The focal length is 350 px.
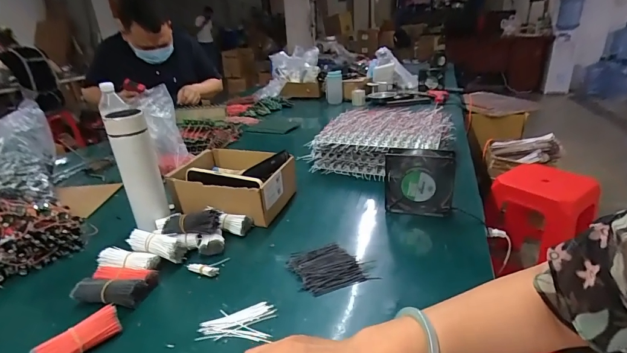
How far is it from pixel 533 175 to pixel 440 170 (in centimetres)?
98.5

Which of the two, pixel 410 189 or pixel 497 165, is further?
pixel 497 165

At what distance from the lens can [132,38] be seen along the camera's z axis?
1.297 m

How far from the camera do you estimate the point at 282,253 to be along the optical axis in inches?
22.36

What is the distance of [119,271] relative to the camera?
524mm

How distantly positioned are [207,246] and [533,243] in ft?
5.278

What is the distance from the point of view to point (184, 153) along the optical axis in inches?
34.99

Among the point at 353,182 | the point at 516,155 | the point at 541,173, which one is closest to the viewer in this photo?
the point at 353,182

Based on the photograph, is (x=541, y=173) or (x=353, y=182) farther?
(x=541, y=173)

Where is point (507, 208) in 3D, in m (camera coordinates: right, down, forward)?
(0.886, 0.147, 1.582)

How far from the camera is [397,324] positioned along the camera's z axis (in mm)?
345

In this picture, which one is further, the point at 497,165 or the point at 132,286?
the point at 497,165

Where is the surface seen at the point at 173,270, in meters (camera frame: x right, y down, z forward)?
(-0.221, 0.148, 0.547)

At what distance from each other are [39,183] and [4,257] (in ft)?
0.865

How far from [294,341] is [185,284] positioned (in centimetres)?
26.2

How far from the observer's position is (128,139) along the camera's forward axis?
0.566 m

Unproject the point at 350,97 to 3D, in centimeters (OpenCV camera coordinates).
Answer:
(17.2, -37.1, 163.2)

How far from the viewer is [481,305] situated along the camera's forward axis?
0.353 metres

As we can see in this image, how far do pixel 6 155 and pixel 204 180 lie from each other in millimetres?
451

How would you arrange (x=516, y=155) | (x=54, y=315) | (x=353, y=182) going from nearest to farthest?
(x=54, y=315)
(x=353, y=182)
(x=516, y=155)

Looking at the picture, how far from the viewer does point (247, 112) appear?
151.6 centimetres

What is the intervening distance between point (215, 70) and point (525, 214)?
1629 millimetres

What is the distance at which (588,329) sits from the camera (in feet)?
0.930
